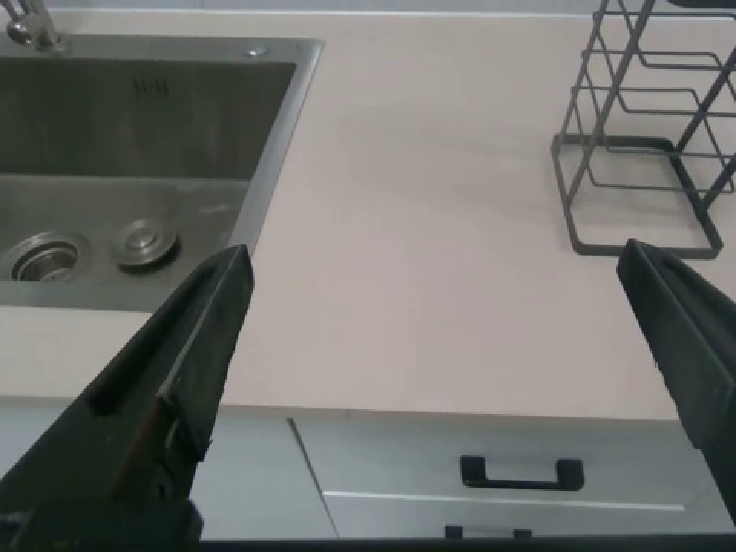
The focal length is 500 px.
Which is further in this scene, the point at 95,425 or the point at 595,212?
the point at 595,212

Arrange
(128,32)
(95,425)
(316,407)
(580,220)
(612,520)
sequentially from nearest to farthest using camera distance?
(95,425) < (316,407) < (580,220) < (612,520) < (128,32)

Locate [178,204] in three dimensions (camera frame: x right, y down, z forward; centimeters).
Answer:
(-26.6, -10.0, 71.9)

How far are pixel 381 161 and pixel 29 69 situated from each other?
1.641ft

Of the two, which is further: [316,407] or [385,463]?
[385,463]

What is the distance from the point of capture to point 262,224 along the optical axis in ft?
1.370

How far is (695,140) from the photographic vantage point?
488 millimetres

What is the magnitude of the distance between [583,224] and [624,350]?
0.123m

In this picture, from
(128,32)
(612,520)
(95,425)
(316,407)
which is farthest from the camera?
(128,32)

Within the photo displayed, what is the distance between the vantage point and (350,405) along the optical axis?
31.1 centimetres

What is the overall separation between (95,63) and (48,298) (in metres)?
0.399

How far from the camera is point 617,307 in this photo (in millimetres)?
350

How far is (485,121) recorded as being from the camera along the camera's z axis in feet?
1.683

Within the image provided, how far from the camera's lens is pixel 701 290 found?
99 mm

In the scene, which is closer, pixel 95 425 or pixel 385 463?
pixel 95 425

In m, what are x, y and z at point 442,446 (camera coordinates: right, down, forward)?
(0.058, 0.133, 0.383)

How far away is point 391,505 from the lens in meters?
0.529

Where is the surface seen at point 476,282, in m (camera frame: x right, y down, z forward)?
(0.081, 0.005, 0.370)

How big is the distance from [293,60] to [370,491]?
0.497 metres

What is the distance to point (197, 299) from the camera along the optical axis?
0.106 metres

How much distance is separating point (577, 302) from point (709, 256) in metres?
0.127

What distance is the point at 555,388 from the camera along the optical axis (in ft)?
1.018

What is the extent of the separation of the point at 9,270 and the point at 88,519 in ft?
2.420
